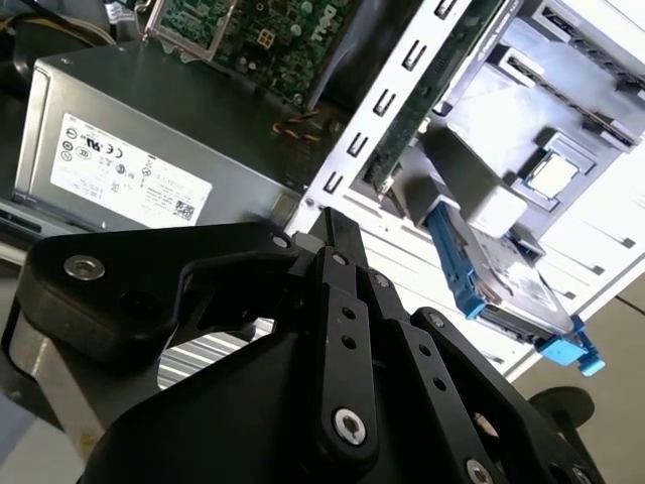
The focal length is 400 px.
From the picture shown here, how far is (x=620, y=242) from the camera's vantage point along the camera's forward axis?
41.1 cm

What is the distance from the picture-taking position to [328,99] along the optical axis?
0.637ft

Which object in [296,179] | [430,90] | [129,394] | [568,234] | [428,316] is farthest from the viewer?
[568,234]

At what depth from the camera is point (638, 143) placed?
0.324 metres

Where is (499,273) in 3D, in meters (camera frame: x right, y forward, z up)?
(0.132, 0.295, -0.024)

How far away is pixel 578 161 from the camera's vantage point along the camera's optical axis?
1.148 feet

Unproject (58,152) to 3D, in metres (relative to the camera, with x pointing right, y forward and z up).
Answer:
(-0.136, 0.204, 0.046)

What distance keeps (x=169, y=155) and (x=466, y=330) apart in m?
0.398

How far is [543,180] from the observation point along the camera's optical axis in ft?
1.166

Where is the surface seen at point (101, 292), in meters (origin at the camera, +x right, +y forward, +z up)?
(-0.038, 0.068, -0.009)

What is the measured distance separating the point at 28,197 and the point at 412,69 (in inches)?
8.36

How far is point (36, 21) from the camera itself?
0.296 meters

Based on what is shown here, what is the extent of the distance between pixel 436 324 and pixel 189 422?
76 millimetres

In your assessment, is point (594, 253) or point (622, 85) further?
point (594, 253)

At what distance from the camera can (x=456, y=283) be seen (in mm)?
272

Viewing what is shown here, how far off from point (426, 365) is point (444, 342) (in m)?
0.023

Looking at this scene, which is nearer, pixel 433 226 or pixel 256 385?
pixel 256 385

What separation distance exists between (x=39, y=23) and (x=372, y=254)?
34.4 cm

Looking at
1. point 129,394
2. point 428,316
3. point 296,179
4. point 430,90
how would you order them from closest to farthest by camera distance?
point 129,394
point 428,316
point 296,179
point 430,90

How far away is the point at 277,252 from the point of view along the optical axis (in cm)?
10.6

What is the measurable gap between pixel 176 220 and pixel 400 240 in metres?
0.248

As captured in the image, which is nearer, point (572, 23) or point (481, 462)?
point (481, 462)

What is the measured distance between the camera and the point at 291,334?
0.088 metres
